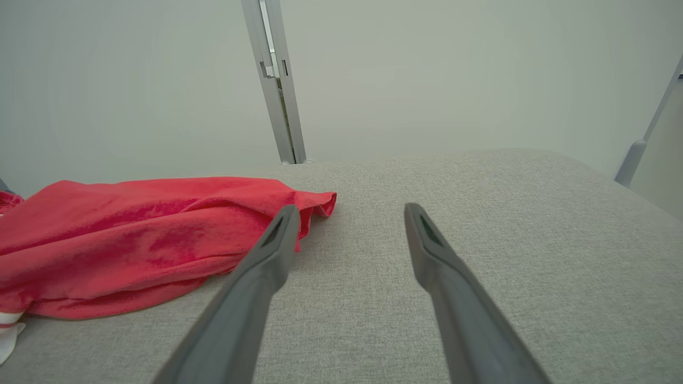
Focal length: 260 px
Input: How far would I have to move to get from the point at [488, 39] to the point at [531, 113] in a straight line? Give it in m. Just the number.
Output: 0.232
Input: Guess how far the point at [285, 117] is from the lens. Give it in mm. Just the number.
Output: 714
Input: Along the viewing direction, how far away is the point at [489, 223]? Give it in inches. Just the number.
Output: 10.8
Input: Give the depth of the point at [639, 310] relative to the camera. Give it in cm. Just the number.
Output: 18.6
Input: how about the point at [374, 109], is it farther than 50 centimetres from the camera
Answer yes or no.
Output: Yes.
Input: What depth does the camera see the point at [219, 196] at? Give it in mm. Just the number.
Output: 223
